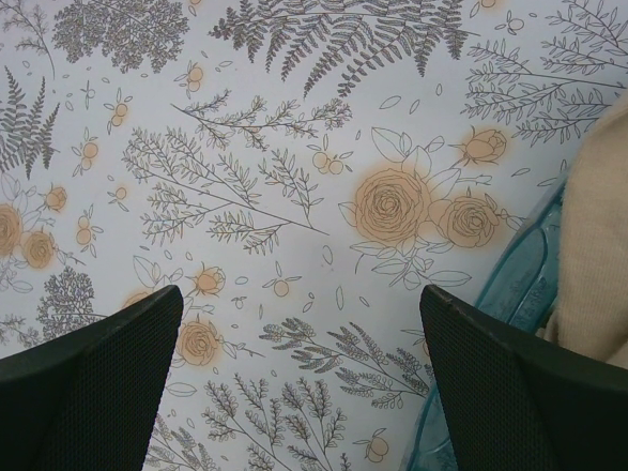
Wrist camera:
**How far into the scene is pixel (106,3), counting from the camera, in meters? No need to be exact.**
0.30 meters

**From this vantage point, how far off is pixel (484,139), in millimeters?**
217 millimeters

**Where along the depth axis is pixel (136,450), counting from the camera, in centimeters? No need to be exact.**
11 centimeters

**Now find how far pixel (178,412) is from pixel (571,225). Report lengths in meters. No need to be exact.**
0.24 meters

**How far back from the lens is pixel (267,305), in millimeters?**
243 millimeters

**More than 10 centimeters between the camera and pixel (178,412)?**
yes

